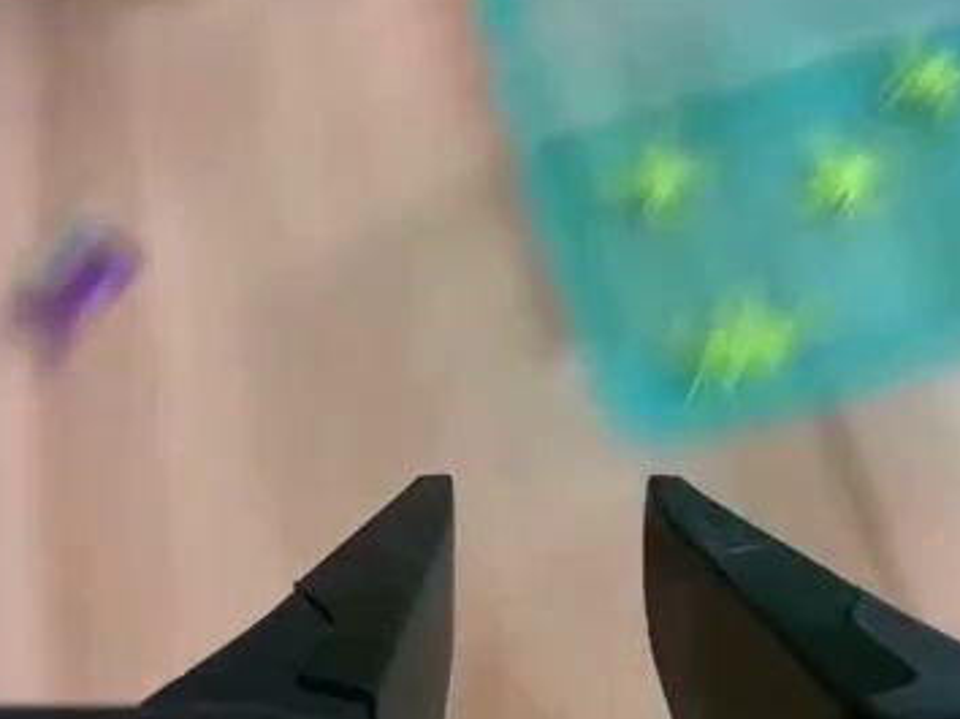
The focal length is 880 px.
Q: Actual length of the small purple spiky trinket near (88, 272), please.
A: I'd guess 40 mm.
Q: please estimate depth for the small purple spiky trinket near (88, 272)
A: Roughly 271 mm from the viewpoint.
